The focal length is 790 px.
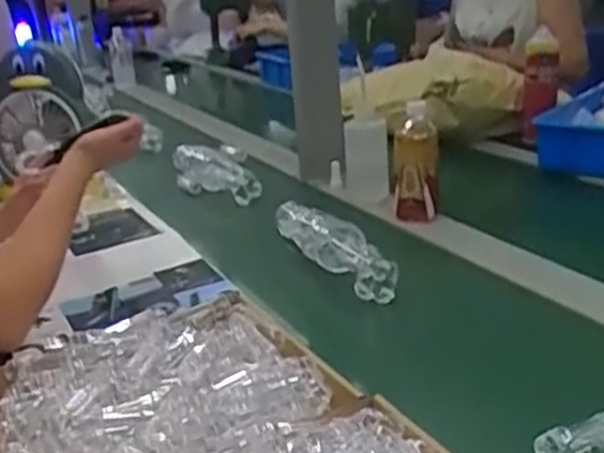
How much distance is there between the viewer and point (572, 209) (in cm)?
139.1

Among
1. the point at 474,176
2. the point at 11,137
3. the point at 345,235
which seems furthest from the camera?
the point at 474,176

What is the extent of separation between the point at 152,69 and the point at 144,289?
1778 mm

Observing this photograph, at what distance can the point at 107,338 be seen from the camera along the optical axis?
79.4 centimetres

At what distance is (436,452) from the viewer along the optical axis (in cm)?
60.0

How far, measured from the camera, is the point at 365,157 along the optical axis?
1.358 m

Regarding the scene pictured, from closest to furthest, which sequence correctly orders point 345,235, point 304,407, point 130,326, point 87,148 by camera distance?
1. point 304,407
2. point 130,326
3. point 87,148
4. point 345,235

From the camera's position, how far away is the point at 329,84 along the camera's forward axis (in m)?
1.441

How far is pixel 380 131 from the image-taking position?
1.326 meters

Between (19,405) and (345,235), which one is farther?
(345,235)

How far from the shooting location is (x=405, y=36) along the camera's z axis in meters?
2.084

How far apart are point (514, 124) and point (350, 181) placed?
44.7 cm

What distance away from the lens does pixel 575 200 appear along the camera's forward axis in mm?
1383

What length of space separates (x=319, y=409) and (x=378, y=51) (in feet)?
4.888

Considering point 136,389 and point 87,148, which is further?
point 87,148

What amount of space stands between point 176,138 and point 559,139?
803 mm

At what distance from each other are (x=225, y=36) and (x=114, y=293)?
201.0 centimetres

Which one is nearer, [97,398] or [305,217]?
[97,398]

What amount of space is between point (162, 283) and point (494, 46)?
51.47 inches

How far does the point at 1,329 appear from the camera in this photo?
35.88 inches

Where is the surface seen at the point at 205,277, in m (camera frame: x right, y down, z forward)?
(-0.137, 0.072, 1.108)

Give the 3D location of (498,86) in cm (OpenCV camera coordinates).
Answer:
(39.2, -28.0, 159.9)

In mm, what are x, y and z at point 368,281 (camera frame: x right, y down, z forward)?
(84, 68, 990)
